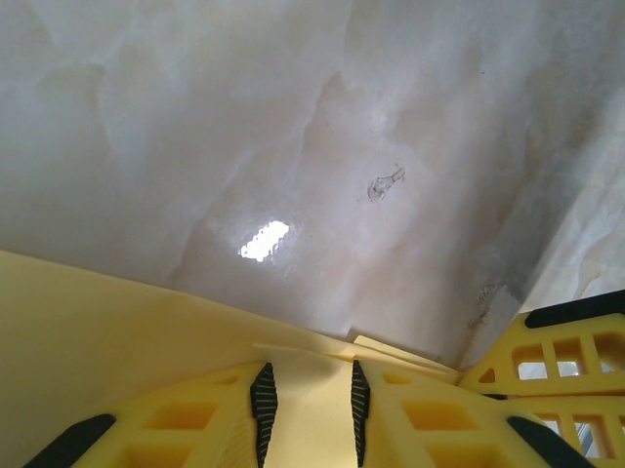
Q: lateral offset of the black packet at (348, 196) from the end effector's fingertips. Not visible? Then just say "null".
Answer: null
Does this frame include the paper? Write 1 for yes and 0 for no.
Answer: 1
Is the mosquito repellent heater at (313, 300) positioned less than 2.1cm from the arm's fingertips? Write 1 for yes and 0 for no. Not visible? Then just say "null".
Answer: null
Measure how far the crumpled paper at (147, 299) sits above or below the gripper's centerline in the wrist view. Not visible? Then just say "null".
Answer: null
